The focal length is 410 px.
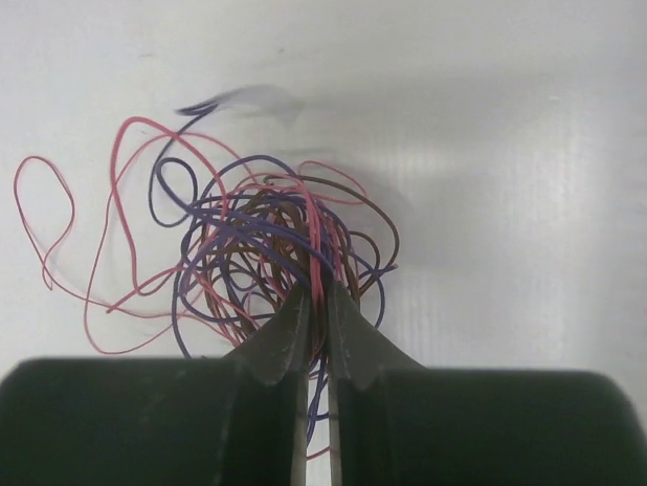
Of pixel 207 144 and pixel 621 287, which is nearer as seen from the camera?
pixel 621 287

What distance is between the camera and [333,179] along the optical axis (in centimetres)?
22.8

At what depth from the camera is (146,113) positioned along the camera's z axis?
0.836ft

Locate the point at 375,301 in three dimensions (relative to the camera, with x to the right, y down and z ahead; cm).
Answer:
(2.9, 3.2, 23.1)

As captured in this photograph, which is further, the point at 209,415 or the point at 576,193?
the point at 576,193

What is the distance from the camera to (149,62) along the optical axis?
25.0cm

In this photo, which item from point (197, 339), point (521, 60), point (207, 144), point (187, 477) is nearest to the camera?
point (187, 477)

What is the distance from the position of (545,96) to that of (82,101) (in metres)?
0.276

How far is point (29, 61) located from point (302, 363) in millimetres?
314

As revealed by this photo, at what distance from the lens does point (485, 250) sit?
212 millimetres

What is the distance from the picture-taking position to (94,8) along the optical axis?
0.256m

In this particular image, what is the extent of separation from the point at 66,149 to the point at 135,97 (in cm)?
6.7

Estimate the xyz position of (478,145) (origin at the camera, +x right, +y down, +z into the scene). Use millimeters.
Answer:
(78, -50, 205)

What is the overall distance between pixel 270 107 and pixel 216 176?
0.173 feet

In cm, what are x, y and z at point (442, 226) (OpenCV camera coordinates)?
(6.3, -0.9, 21.5)

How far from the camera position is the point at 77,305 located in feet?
0.966

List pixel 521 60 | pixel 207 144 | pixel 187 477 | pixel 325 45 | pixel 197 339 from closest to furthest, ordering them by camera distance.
pixel 187 477 → pixel 521 60 → pixel 325 45 → pixel 207 144 → pixel 197 339

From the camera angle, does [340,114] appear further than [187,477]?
Yes

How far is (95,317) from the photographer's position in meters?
0.292

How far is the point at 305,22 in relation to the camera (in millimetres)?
221

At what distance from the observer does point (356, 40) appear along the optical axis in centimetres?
21.5

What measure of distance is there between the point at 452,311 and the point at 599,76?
0.431 ft

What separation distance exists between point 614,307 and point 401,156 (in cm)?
12.9
